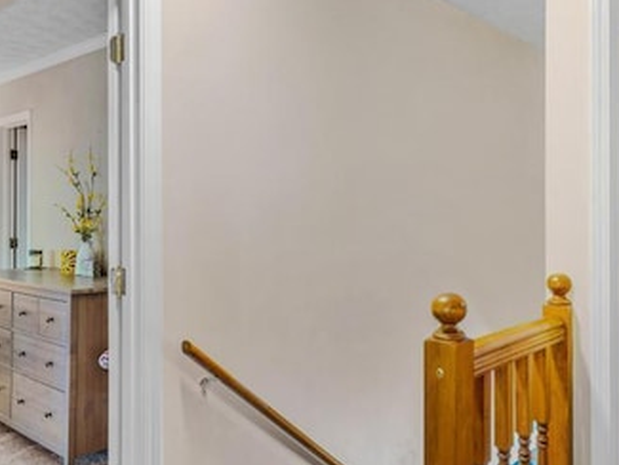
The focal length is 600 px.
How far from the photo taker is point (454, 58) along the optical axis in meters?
3.44

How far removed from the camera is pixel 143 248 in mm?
1994

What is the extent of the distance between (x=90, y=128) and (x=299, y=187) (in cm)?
238

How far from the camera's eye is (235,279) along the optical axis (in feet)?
7.48

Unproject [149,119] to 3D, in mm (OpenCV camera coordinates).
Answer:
(-503, -366, 1988)

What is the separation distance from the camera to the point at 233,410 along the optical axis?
2268 millimetres

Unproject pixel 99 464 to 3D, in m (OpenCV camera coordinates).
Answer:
(-1.15, 1.29, 3.61)

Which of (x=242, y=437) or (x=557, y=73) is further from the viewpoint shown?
(x=242, y=437)

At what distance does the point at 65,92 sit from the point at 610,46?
4001 mm

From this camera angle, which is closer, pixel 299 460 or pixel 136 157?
pixel 136 157

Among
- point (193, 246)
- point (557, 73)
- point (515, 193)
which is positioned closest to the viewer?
point (557, 73)

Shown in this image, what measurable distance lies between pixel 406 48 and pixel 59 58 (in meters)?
2.81

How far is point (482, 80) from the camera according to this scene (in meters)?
3.69

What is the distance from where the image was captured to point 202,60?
2139mm

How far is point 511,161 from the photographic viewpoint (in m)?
3.97

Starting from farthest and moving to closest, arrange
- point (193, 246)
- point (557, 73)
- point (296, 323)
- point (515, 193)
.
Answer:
point (515, 193)
point (296, 323)
point (193, 246)
point (557, 73)

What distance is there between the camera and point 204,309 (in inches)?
85.7

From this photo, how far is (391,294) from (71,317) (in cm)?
173

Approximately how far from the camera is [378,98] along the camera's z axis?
2924mm

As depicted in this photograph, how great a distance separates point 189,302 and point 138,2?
99 cm

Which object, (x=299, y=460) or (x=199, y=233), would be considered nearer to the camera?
(x=199, y=233)

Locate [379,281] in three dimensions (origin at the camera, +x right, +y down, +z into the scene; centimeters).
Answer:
(36, 24, 297)

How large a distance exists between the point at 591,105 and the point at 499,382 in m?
0.85
